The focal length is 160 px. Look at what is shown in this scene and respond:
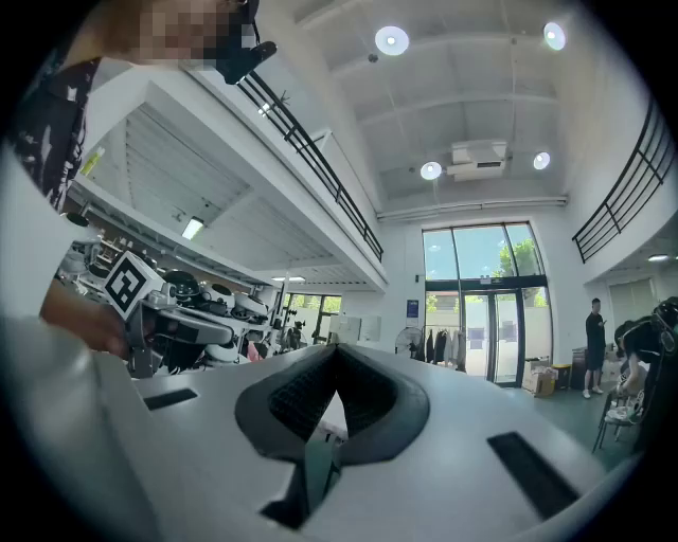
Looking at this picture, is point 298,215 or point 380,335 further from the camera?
point 380,335

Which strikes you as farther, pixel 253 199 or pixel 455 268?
pixel 455 268

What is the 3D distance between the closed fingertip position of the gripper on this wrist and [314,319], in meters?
5.711

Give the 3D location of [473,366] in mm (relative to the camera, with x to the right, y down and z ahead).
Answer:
(3156, 2393, 2783)

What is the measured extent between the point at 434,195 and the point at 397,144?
5.960 ft

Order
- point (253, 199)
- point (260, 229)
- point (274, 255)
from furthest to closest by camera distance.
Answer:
point (274, 255) > point (260, 229) > point (253, 199)

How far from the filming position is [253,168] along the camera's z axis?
1.152 meters

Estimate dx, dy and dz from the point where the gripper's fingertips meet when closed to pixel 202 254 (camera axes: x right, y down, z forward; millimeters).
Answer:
(-941, -136, 795)

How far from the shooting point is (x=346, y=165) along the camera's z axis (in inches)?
133.24

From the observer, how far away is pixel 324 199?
6.041ft

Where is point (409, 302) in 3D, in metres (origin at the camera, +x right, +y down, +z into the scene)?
(1.816, 0.940, 3.968)

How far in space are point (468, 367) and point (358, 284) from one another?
3701 millimetres

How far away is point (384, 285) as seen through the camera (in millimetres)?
4211

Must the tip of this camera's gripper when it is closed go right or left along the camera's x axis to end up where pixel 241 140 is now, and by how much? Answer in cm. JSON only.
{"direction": "left", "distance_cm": 81.7}

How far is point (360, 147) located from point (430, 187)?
2.569 metres

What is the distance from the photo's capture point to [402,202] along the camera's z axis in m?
4.893

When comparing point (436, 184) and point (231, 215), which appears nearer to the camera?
point (231, 215)

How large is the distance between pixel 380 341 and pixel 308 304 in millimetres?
2981

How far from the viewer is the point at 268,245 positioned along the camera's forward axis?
3128 millimetres

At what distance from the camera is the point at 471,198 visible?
3.612 m

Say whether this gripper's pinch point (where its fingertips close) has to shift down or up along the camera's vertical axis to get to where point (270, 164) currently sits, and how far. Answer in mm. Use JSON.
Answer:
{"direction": "up", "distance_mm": 1008}

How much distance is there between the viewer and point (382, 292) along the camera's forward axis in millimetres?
4327

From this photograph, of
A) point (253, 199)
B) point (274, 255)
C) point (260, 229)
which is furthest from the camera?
point (274, 255)

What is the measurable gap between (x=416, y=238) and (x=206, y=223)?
5.209 meters

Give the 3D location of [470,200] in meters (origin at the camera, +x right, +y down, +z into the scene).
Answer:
(3.708, -1.880, 3.616)

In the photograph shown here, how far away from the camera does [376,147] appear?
143.99 inches

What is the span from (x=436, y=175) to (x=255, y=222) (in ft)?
13.447
